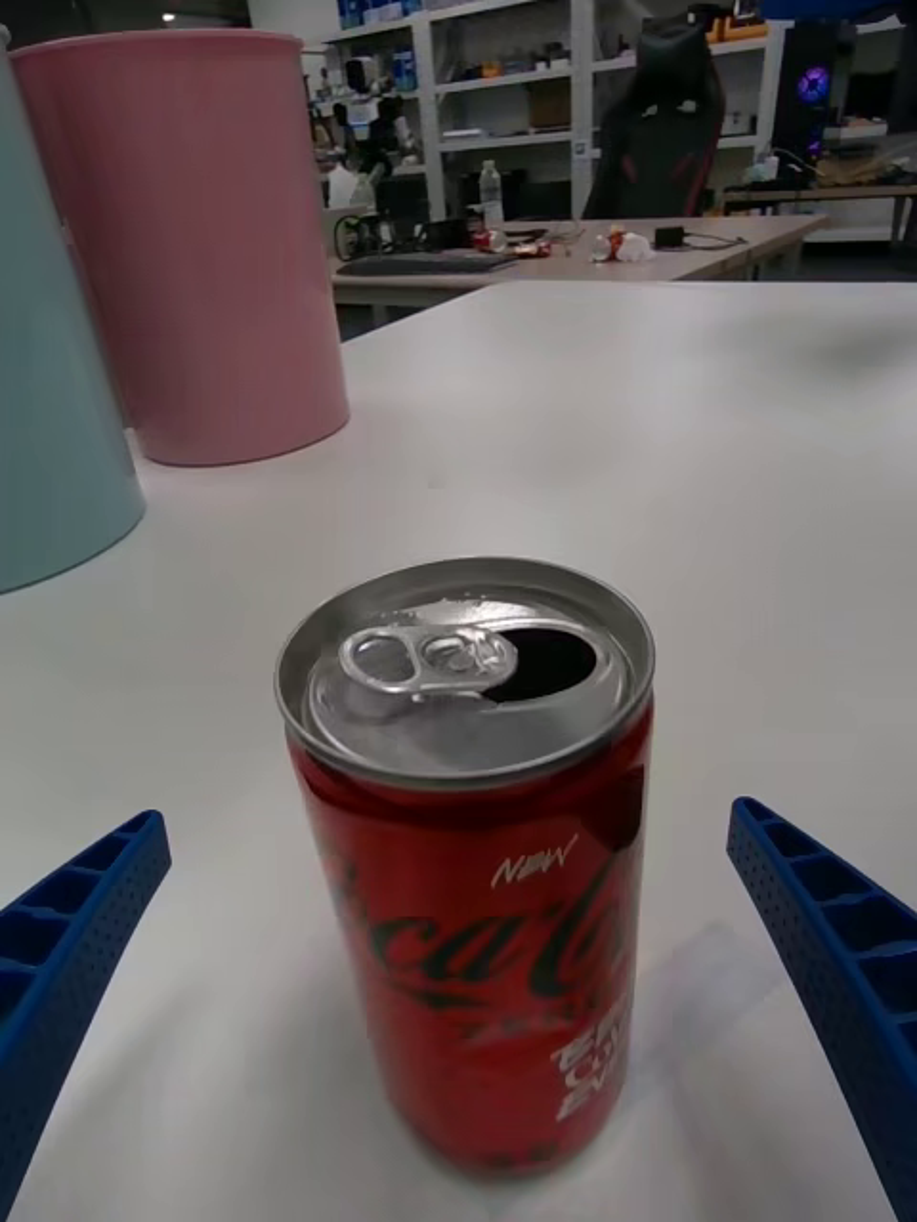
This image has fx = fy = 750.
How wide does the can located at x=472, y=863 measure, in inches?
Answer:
About 1.9 in
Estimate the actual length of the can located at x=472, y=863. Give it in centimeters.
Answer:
About 10.9 cm
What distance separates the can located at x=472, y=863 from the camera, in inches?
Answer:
About 3.6 in
